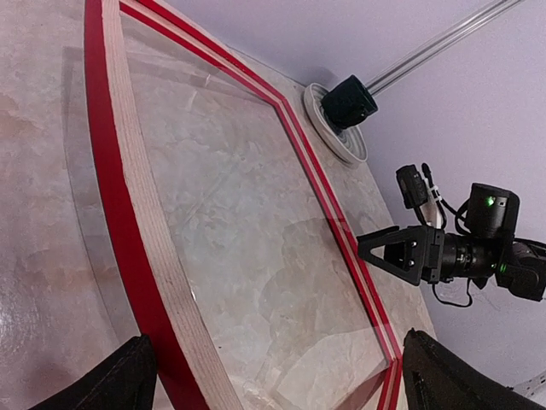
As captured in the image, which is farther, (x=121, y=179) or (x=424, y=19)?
(x=424, y=19)

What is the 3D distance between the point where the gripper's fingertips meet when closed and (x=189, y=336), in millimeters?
31

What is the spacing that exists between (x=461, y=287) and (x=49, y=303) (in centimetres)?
72.5

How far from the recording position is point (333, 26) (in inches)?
19.23

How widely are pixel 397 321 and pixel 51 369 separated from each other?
0.460 m

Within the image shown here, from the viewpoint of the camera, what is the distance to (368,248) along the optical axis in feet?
1.105

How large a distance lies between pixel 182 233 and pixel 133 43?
0.214 m

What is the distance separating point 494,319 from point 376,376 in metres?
0.420

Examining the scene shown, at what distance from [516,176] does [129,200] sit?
70.5cm

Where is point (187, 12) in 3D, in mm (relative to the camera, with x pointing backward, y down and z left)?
(-364, -280, 126)

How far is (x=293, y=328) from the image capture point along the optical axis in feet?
0.851

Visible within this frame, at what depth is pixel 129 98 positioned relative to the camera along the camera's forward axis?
0.399ft

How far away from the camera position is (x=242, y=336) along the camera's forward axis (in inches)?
8.50

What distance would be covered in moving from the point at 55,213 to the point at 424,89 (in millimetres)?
766

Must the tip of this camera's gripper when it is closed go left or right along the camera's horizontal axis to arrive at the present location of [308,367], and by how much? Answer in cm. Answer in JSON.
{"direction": "right", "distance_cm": 3.0}

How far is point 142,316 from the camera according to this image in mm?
98

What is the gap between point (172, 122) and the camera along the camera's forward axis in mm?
263

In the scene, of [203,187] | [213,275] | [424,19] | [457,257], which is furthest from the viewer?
[424,19]

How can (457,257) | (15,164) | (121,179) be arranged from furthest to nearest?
(457,257), (15,164), (121,179)

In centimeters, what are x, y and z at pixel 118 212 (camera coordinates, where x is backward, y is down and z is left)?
(-10.4, 0.3, 5.9)

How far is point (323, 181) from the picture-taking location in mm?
429

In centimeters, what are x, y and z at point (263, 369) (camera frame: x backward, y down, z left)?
(-21.3, 12.8, 0.8)

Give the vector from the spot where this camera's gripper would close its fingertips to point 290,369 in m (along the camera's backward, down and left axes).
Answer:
(-0.139, 0.090, -0.013)

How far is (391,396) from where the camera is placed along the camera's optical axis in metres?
0.305

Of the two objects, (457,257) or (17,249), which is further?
(457,257)

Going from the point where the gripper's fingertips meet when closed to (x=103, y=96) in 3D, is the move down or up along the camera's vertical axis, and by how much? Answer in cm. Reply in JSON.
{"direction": "up", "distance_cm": 9.9}

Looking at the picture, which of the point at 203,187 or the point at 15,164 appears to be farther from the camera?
the point at 203,187
